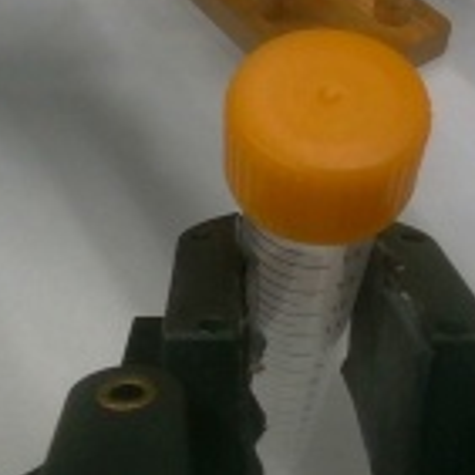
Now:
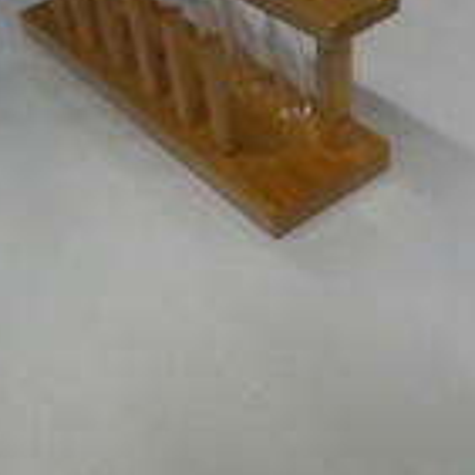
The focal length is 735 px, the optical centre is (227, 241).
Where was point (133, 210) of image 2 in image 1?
[157, 70]
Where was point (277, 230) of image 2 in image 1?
hidden
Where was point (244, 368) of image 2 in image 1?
hidden
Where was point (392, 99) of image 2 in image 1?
out of view
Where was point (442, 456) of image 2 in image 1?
out of view
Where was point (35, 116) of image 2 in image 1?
out of view
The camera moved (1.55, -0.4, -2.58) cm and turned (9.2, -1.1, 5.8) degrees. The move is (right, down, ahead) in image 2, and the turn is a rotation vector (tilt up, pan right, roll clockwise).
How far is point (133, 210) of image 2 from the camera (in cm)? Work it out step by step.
In image 1: (157, 70)
Lens distortion: small
With the camera's turn undone = (157, 70) rotated by (-9.2, 1.1, -5.8) degrees = (162, 198)
Parallax in x = 162 − 133 = 29 px
Pixels from centre = 162 − 227 = -65 px
Depth = (focal length × move right − pixels from centre × move ahead) / parallax = (735 × 1.55 − (-65) × (-2.58)) / 29 = (1139.25 − 167.7) / 29 = 971.55 / 29 = 33.5 cm
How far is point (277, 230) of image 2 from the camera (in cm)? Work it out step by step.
In image 1: hidden, so can't triangulate
Depth ≈ 30.2 cm
